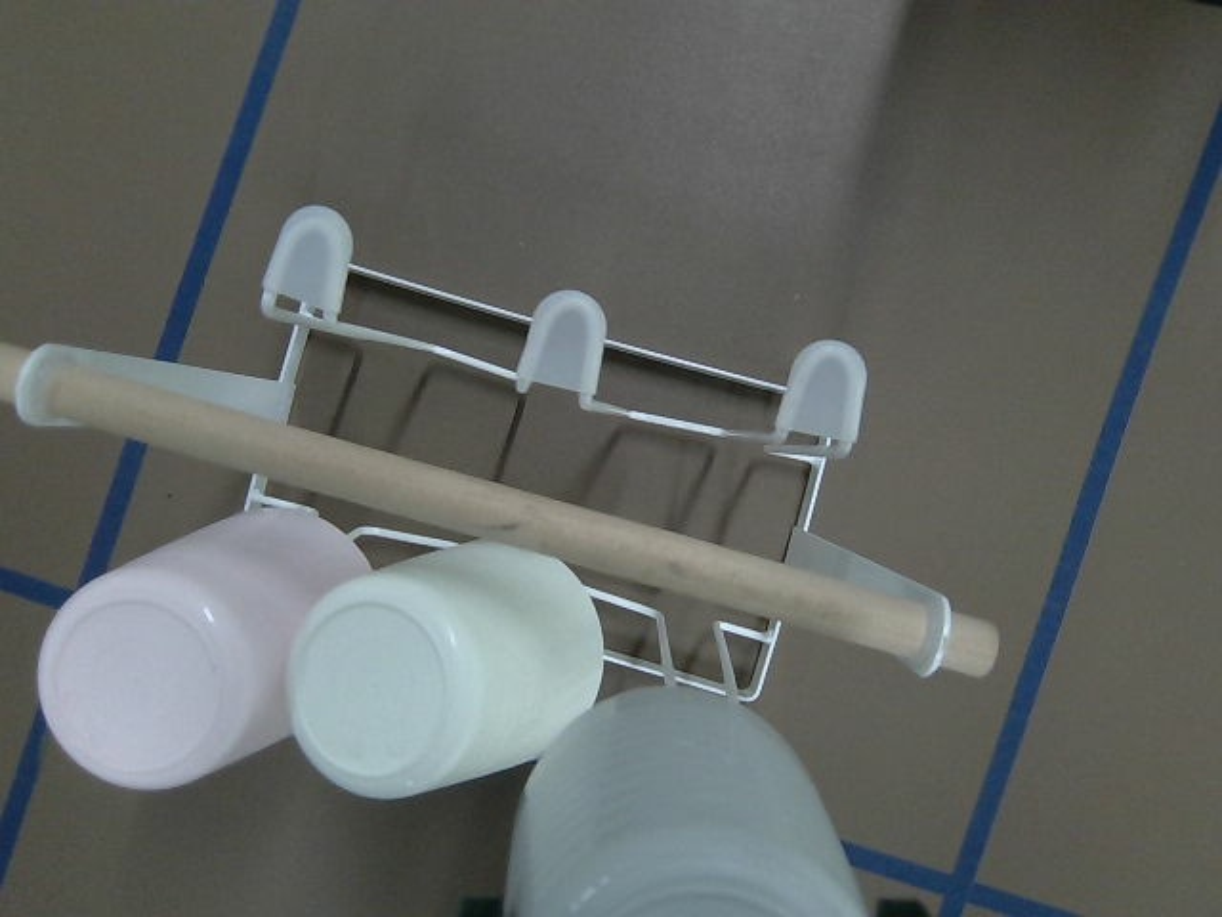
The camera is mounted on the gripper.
Prompt: how wide would u say the wooden rod is
(Unit: meters)
Response: 0.013 meters

Prompt: How long is the wooden rod physically in meters?
Response: 0.214 meters

